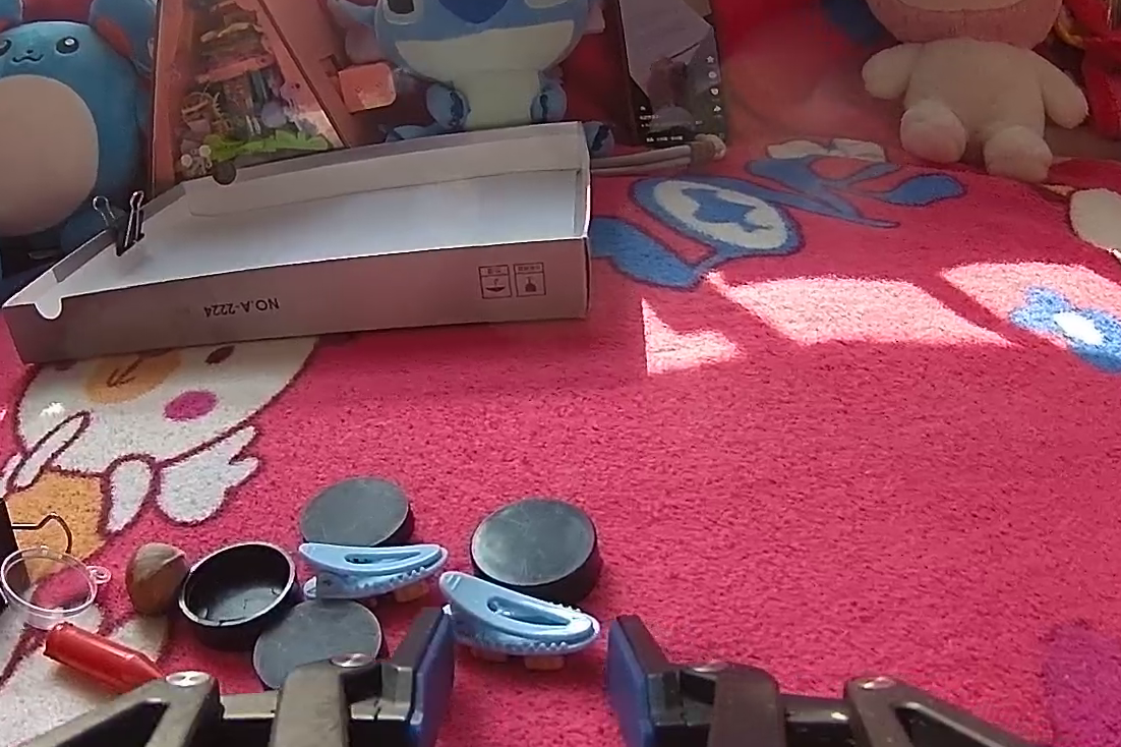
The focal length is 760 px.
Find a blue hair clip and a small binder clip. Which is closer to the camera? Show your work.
Blue hair clip: pixel (523, 618), depth ≈ 16.6 cm
Small binder clip: pixel (123, 221), depth ≈ 42.5 cm
Compare the depths: 16.6 < 42.5
Closer to the camera: blue hair clip
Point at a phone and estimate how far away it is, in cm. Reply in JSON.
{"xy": [672, 53], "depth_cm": 51.8}
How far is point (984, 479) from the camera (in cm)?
20.0
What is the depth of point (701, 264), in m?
0.340
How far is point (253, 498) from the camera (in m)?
0.235
